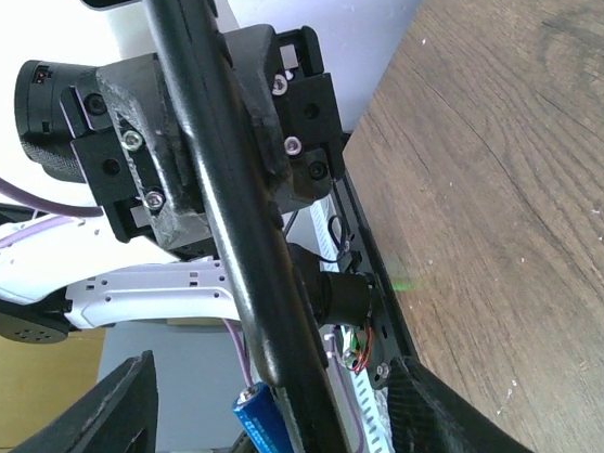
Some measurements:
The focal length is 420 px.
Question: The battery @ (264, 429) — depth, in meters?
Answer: roughly 0.095 meters

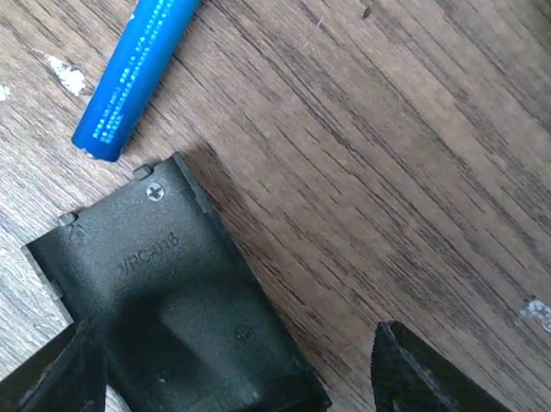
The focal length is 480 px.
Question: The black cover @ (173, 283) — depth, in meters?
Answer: roughly 0.103 meters

